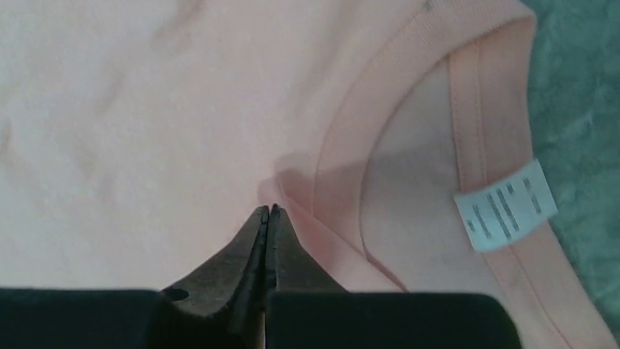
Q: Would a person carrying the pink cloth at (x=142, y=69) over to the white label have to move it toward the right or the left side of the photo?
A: right
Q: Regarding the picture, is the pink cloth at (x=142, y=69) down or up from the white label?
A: up
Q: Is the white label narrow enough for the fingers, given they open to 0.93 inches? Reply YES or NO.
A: NO
